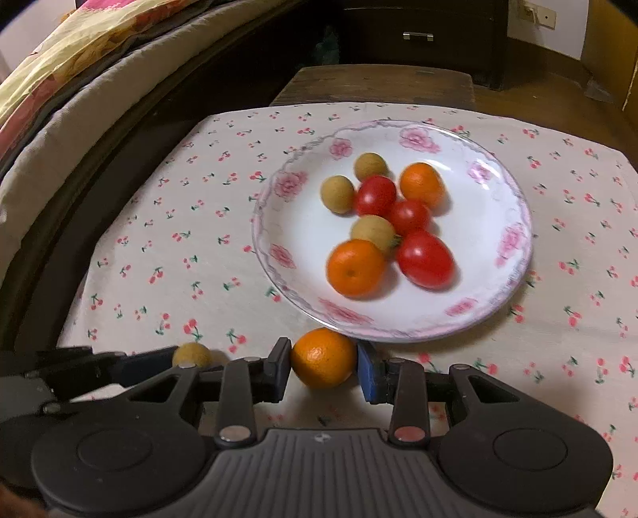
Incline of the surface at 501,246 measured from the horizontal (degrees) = 48
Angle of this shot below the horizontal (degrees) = 56
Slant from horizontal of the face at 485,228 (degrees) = 26
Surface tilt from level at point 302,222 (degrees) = 23
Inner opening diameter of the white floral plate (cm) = 18
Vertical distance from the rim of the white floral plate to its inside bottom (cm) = 3
